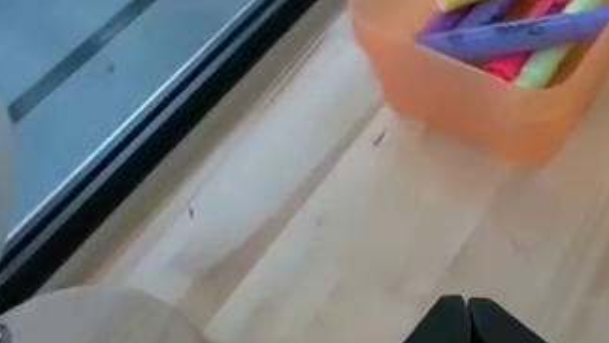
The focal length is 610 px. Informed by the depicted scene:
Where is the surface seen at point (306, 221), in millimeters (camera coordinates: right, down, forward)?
(2, 27, 335)

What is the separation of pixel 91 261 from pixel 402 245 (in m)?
0.17

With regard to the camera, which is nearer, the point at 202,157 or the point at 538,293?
the point at 538,293

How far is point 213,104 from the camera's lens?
0.41 m

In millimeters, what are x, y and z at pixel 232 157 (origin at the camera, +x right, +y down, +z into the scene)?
(-40, -8, 375)

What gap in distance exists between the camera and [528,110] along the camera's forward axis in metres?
0.27

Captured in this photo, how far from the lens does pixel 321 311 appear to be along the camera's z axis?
30.0cm

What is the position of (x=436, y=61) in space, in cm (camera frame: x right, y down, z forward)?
(6.4, -5.3, 29.3)

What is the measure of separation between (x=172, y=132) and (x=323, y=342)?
168 mm

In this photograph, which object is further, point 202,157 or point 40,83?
point 40,83

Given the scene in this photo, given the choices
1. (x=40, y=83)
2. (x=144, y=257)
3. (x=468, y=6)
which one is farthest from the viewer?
(x=40, y=83)

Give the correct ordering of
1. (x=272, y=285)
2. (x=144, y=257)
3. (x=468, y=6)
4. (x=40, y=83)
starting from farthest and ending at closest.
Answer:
1. (x=40, y=83)
2. (x=468, y=6)
3. (x=144, y=257)
4. (x=272, y=285)

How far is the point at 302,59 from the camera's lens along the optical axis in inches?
16.21

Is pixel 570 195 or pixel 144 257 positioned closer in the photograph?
pixel 570 195

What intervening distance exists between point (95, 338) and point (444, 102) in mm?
201

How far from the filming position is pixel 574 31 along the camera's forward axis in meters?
0.33

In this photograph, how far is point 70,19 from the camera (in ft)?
7.05

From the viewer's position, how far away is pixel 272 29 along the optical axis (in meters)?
0.42

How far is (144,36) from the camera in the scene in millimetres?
1997

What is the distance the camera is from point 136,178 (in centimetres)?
38.0

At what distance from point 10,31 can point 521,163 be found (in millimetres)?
2181

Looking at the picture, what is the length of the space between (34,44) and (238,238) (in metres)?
1.99

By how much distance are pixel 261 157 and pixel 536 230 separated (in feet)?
0.54
